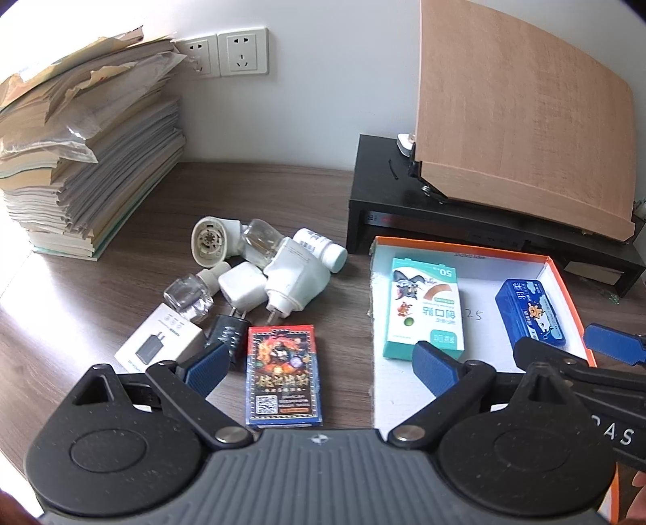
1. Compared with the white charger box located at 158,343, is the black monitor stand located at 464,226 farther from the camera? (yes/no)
yes
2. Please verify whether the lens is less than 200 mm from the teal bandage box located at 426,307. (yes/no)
no
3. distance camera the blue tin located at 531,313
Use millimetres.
257 mm
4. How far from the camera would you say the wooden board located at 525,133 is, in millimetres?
273 mm
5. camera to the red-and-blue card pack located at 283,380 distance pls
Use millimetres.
232 mm
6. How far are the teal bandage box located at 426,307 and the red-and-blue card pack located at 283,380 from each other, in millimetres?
142 mm
